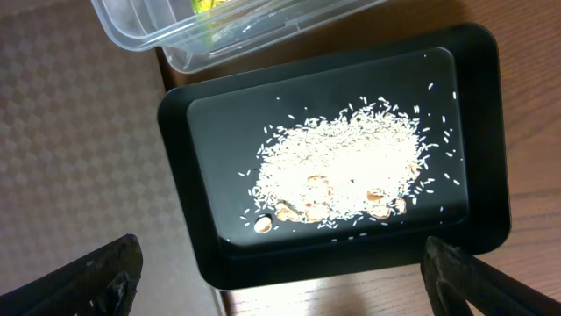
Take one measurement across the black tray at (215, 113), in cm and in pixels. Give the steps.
Real size ≈ 27.3 cm
Edge pixels: (181, 203), (502, 132)
Apparent size = √((502 − 181)² + (203 − 132)²) = 329 px
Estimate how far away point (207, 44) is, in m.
0.250
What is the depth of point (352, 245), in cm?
28.1
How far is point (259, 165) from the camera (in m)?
0.275
